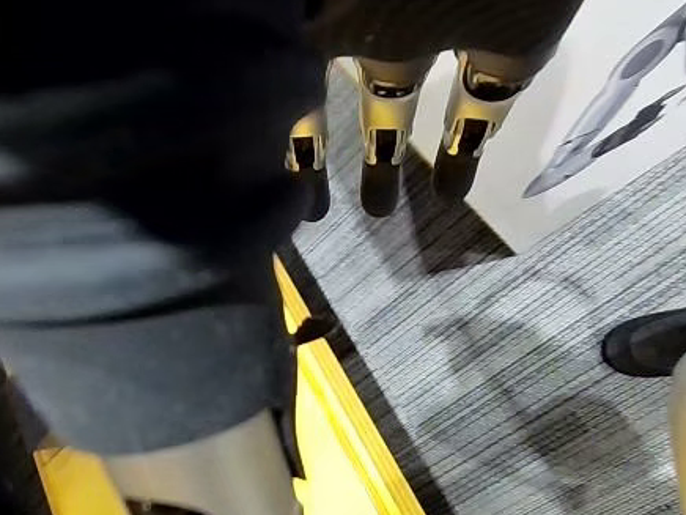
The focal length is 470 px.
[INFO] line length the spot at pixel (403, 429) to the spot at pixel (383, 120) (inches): 18.2
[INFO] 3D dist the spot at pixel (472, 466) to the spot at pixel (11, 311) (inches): 21.0
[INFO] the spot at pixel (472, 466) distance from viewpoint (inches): 19.8
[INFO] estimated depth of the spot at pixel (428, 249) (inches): 21.1
